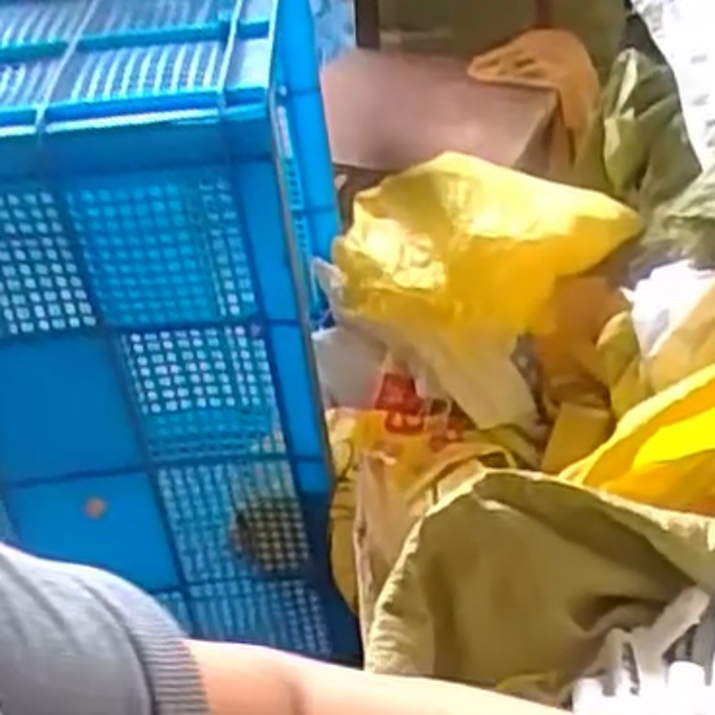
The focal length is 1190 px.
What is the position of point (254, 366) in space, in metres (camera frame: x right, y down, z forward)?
(-0.095, 0.009, 1.127)

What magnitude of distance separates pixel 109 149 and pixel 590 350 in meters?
0.569

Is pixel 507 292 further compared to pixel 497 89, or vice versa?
pixel 497 89

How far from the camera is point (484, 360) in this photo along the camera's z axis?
131.6 cm

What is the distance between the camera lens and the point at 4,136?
99.6cm

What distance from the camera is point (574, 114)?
1.809 m

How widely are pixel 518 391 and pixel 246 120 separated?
0.498m

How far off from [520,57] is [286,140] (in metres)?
0.419

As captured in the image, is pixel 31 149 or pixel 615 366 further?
pixel 615 366

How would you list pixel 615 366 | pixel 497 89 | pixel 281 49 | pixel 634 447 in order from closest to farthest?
pixel 634 447 → pixel 615 366 → pixel 281 49 → pixel 497 89

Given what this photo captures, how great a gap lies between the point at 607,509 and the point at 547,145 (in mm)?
1082

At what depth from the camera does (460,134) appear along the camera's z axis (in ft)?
5.903

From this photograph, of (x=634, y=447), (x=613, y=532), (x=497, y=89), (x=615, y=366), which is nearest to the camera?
(x=613, y=532)

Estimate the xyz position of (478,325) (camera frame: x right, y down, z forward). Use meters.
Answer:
(0.134, -0.035, 1.312)

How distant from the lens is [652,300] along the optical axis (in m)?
1.241

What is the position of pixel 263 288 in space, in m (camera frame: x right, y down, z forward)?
(-0.081, -0.060, 1.065)

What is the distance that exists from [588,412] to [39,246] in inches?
23.16

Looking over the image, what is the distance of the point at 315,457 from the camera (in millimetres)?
1195

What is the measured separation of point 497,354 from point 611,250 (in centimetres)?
21.0

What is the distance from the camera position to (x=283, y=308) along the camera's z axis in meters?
1.075

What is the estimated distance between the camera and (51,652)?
0.293m

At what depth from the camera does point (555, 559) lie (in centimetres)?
74.8

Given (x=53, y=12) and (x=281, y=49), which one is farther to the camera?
(x=281, y=49)
